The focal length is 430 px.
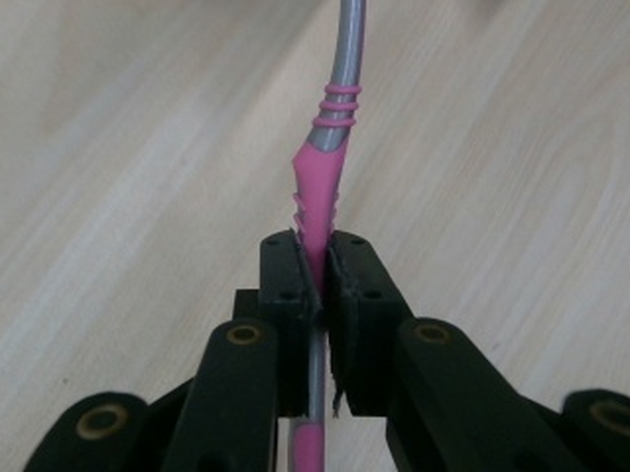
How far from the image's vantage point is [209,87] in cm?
16.1

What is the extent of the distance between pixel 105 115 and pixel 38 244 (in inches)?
2.08

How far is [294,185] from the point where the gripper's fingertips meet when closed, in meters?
0.056

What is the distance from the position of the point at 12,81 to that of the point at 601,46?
9.65 inches

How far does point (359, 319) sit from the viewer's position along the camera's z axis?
76mm

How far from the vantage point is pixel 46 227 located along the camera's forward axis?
14.2 cm

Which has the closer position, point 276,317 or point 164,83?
point 276,317

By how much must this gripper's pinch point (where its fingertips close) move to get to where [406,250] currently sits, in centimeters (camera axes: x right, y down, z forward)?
(3.5, -0.2, 5.5)

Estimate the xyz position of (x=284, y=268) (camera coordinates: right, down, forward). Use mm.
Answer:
(-7, 7, 89)

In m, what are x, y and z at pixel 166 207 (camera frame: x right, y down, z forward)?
(-0.054, -0.010, 0.152)

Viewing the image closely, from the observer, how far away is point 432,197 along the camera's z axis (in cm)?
17.4

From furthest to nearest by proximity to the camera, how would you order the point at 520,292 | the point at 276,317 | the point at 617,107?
the point at 617,107, the point at 520,292, the point at 276,317

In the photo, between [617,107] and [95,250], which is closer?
[95,250]

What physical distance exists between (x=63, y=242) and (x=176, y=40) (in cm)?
8.8

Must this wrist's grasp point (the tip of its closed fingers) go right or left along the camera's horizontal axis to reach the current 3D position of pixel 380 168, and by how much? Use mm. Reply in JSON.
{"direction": "right", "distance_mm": 26}

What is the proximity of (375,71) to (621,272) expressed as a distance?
0.430 feet

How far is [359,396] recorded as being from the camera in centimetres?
8.0

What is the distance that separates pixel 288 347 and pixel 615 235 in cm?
17.3

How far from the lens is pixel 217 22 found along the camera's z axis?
0.543 feet

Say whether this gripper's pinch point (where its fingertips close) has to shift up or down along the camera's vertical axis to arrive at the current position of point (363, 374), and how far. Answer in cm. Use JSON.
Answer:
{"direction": "down", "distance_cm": 1.8}

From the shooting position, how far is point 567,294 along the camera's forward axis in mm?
181

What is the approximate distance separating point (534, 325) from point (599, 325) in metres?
0.029

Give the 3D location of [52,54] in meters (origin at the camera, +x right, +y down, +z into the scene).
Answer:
(-0.098, -0.068, 0.150)

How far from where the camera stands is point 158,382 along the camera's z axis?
0.471ft

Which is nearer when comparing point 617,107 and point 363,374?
point 363,374

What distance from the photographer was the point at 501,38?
0.191 meters

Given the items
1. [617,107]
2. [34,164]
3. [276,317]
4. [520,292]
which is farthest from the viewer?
[617,107]
